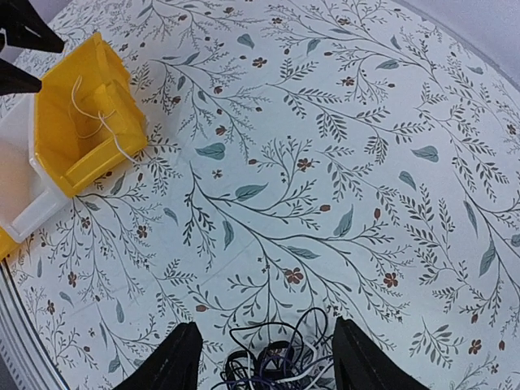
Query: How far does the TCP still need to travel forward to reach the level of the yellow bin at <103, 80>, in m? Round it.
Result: Around 0.21 m.
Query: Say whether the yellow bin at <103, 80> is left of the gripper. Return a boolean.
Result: True
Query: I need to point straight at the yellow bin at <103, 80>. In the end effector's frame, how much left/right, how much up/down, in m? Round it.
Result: Left by 0.17 m; up by 0.09 m.
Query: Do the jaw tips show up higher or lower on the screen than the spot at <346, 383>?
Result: Higher.
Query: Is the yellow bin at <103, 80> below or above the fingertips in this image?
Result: Above.
